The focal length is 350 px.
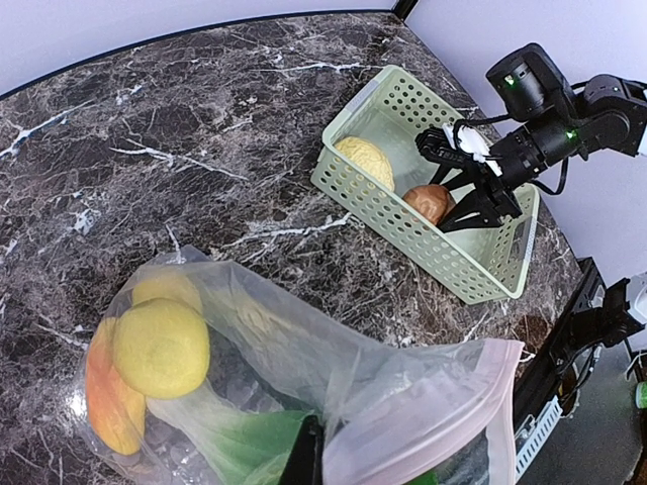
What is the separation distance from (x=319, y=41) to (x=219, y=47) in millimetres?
176

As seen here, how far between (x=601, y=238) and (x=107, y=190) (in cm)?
87.8

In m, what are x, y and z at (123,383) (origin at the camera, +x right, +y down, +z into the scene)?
(-0.139, 0.101, 0.212)

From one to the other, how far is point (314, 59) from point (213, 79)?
0.174m

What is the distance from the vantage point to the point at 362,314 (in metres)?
0.378

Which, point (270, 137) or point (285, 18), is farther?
point (285, 18)

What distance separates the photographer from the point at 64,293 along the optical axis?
11.03 inches

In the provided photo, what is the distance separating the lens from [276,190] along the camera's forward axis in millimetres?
397

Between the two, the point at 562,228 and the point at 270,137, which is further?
the point at 562,228

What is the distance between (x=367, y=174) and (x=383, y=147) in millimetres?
155

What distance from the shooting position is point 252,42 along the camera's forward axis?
1.557 feet

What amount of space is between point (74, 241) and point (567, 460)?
77.8 cm

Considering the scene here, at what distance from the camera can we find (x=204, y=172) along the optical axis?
375 millimetres

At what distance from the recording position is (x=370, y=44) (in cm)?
57.1

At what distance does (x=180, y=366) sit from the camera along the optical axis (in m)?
0.211

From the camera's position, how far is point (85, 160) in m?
0.331

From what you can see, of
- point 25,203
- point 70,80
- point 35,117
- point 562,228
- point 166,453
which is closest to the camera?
point 166,453

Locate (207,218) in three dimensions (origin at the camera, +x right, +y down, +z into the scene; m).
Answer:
(-0.114, -0.027, 0.358)

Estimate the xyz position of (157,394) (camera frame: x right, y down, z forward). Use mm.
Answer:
(-109, 104, 207)

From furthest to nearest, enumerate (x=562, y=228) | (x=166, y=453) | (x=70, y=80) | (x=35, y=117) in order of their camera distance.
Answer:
(x=562, y=228) → (x=70, y=80) → (x=35, y=117) → (x=166, y=453)

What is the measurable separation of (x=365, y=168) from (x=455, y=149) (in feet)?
0.327

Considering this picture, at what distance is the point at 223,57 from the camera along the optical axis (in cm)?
44.6

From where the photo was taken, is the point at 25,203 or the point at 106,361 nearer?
the point at 106,361
